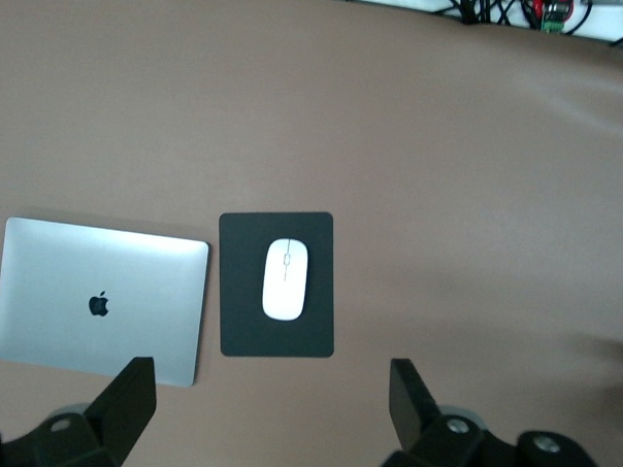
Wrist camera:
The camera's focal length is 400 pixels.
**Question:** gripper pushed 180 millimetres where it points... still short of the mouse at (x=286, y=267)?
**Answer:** yes

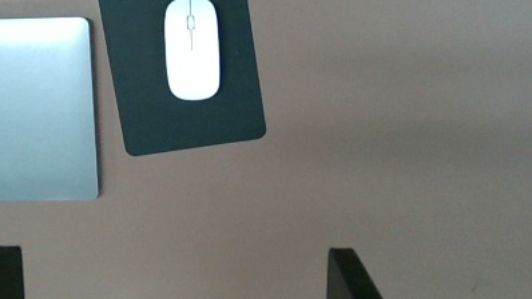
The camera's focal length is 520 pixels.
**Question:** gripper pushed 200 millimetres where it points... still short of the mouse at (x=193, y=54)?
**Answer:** yes

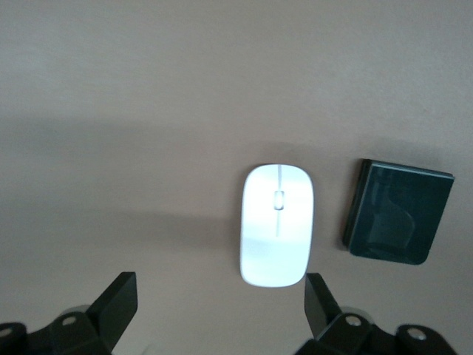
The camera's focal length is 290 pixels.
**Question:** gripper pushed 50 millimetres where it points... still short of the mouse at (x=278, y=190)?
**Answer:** yes

